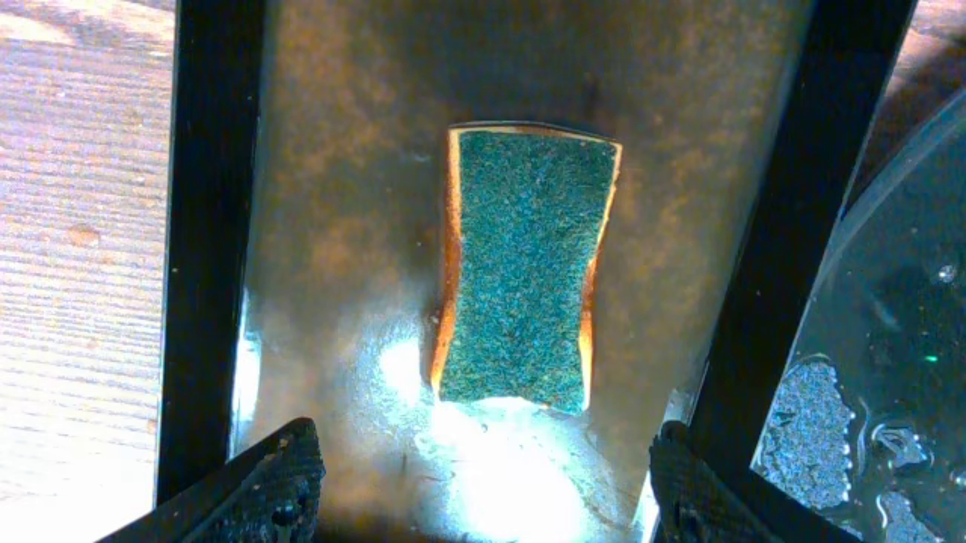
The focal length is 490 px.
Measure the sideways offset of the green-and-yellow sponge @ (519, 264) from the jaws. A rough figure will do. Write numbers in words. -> one centimetre right
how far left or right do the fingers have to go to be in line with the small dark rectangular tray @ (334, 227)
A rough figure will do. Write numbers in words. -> five centimetres left
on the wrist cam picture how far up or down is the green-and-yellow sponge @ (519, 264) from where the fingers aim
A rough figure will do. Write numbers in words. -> one centimetre up
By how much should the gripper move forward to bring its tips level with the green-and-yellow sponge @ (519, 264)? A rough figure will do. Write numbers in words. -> six centimetres
